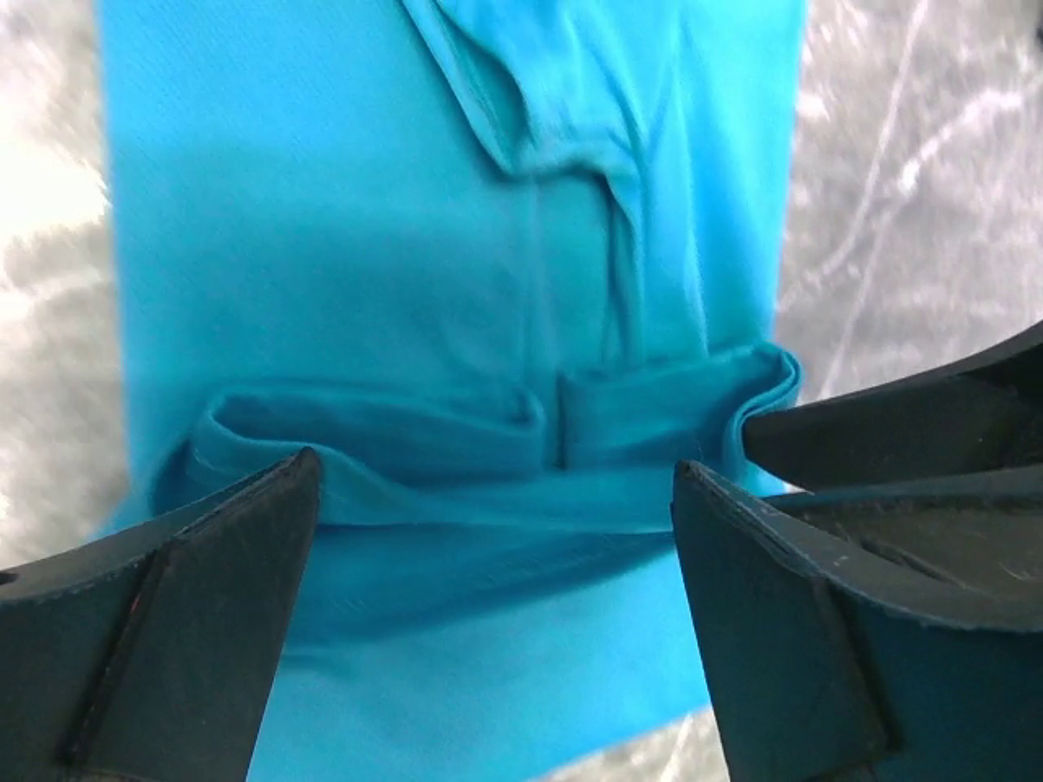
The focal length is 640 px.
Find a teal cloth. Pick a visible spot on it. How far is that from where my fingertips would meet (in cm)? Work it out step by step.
Where the fingertips would meet: at (493, 471), depth ≈ 14.9 cm
Teal cloth: at (450, 245), depth ≈ 17.7 cm
Ahead = object depth - fingertip depth = 17.7 - 14.9 = 2.8 cm
Right of the fingertips ≈ -1.3 cm
Down from the fingertips ≈ -5.9 cm
Distance = √(ahead² + right² + down²) = √(2.8² + (-1.3)² + (-5.9)²) = 6.7 cm
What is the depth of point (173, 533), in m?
0.10
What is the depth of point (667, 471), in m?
0.21
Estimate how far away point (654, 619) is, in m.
0.23
